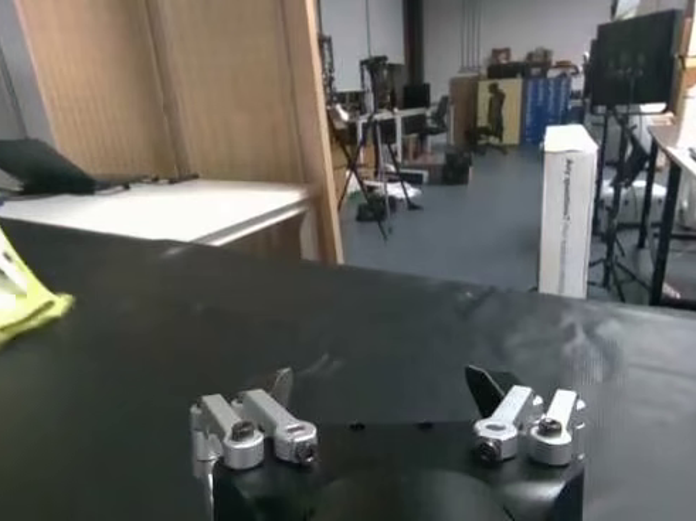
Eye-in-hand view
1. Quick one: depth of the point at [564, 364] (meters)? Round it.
It's roughly 0.43 m from the lens.
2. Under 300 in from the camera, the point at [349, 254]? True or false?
true
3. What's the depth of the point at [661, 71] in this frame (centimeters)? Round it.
175 cm or so.
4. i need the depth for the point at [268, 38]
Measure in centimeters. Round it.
The depth is 159 cm.
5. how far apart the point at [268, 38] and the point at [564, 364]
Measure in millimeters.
About 1505 mm apart.
